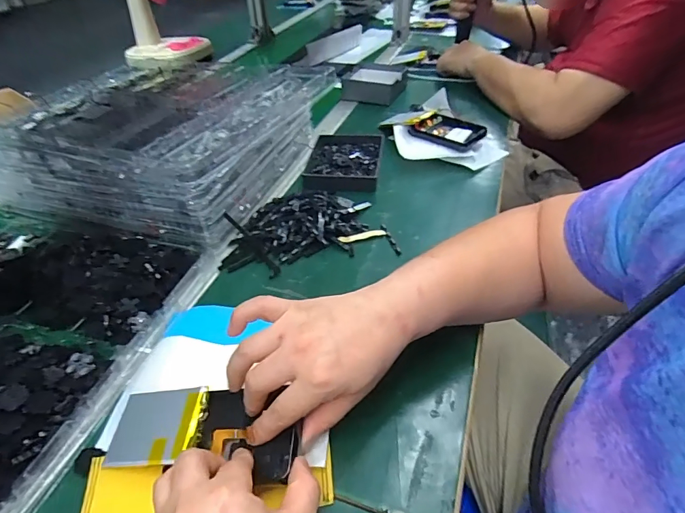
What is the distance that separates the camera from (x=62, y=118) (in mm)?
623

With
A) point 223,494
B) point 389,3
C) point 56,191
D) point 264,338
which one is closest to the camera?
point 223,494

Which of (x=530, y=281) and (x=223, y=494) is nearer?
(x=223, y=494)

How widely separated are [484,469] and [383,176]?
1.359 ft

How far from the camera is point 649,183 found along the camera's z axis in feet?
0.91

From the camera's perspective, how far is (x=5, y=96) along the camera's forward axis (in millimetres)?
1643

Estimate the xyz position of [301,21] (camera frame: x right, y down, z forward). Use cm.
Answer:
(-15.8, -86.1, 156.7)

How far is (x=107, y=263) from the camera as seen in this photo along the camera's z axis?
45.3cm

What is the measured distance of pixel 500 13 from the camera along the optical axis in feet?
3.39

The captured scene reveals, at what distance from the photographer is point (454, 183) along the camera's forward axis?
0.63 m

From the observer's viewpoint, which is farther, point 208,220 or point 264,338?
point 208,220

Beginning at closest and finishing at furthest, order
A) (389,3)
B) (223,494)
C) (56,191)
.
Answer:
(223,494) → (56,191) → (389,3)

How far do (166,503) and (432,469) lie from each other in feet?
0.62

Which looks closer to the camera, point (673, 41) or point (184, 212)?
point (184, 212)

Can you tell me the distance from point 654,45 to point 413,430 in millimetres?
671

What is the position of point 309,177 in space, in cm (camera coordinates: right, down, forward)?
(-5.1, -11.4, 61.4)

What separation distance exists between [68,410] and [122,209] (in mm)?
272

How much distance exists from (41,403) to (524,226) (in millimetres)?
443

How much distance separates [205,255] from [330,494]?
315 mm

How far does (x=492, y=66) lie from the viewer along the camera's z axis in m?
0.86

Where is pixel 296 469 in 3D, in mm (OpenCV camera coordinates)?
(-31, 142, 271)

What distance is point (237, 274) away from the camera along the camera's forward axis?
48.7 centimetres

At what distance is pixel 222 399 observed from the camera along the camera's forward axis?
336 millimetres
